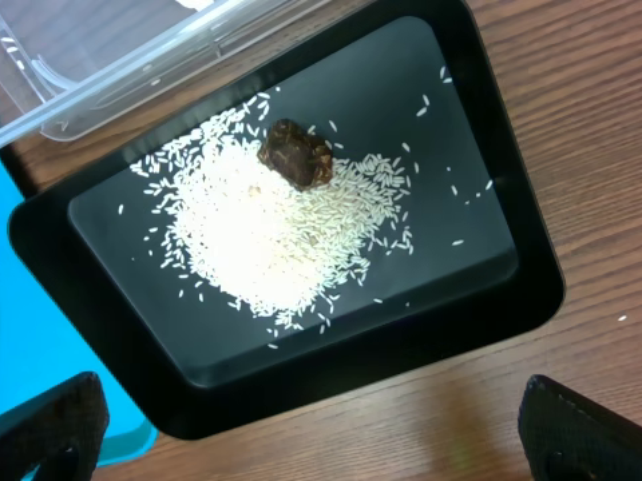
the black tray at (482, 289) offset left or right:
Right by 10.8 centimeters
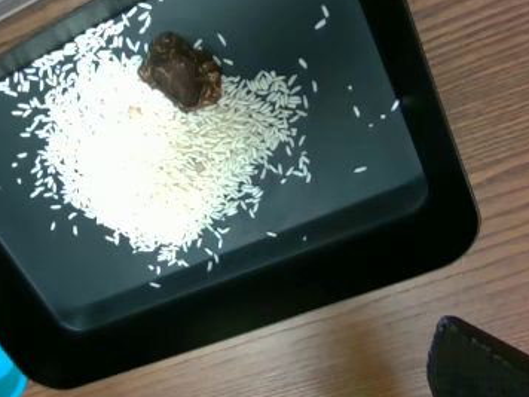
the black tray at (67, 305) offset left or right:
Left by 8.7 centimeters
